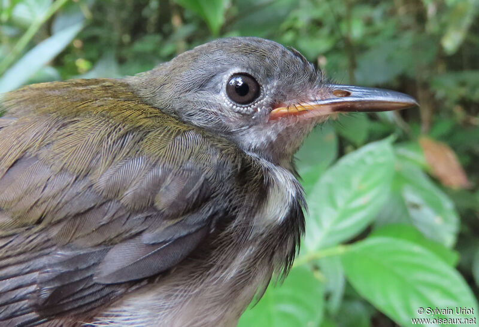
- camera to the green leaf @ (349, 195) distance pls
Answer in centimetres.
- 35.5 centimetres
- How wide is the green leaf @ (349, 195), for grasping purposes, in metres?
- 0.039 metres
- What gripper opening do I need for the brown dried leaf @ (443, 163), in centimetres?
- 2.3 centimetres
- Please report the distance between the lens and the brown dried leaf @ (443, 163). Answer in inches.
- 17.6 inches
